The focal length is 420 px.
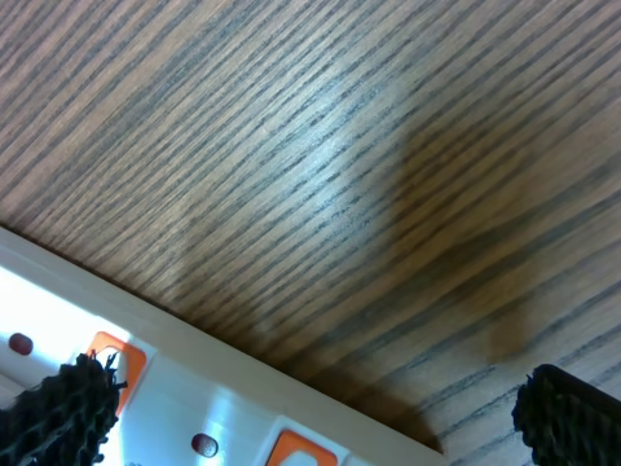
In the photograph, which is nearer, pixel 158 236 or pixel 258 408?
pixel 258 408

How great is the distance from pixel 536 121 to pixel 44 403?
116mm

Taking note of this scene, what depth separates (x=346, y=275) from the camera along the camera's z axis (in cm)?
11.3

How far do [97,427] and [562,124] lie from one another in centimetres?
12.2

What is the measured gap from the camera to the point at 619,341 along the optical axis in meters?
0.100

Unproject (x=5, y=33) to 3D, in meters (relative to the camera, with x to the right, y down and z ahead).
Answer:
(-0.087, -0.057, 0.122)

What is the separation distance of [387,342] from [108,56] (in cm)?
11.0

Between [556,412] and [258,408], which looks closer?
[556,412]

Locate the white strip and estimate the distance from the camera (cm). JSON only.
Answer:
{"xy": [215, 387], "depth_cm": 10.4}

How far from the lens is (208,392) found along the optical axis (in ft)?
0.341

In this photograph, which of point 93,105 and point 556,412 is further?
point 93,105

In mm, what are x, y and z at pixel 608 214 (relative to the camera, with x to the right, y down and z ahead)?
(71, -4, 96)

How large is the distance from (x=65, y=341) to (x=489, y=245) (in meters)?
0.110

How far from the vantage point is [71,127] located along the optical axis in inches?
4.84

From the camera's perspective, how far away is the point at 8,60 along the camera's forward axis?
0.124 meters

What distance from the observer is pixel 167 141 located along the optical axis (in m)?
0.117

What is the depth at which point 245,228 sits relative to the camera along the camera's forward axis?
11.7cm

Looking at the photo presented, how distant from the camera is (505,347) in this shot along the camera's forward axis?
106 millimetres
